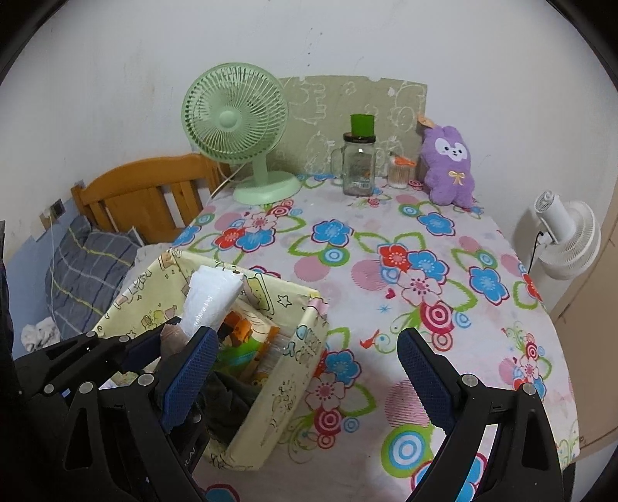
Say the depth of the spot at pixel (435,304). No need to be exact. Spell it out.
two hundred eighty-nine millimetres
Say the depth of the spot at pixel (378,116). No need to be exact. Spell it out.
five hundred thirteen millimetres
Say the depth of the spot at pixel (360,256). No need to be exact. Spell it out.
three hundred seventy-two millimetres
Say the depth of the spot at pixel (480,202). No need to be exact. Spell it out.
six hundred millimetres
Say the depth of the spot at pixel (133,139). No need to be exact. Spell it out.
six hundred one millimetres
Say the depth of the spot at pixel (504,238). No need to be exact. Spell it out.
three hundred eighty-nine millimetres
